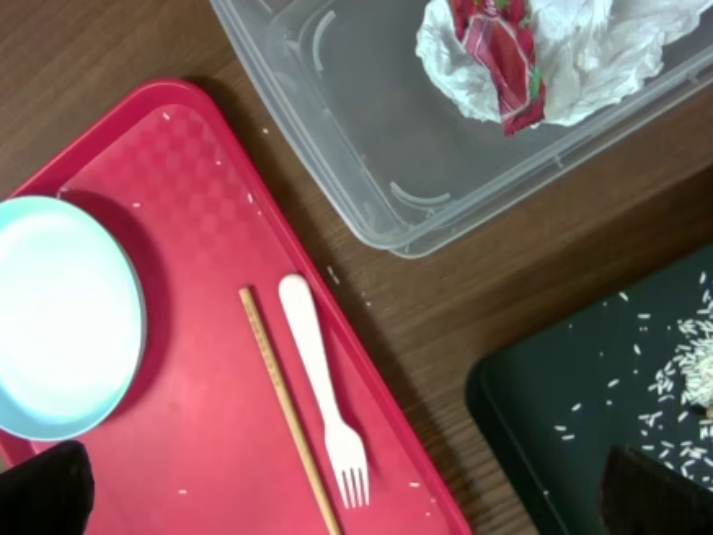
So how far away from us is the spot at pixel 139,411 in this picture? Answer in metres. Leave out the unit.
0.395
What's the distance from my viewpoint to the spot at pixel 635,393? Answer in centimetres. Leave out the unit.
32.3
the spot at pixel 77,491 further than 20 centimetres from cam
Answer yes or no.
no
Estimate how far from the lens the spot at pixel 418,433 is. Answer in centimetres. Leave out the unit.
35.3
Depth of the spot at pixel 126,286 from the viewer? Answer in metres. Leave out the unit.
0.391
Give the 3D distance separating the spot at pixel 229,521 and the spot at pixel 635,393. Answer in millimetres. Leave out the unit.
290
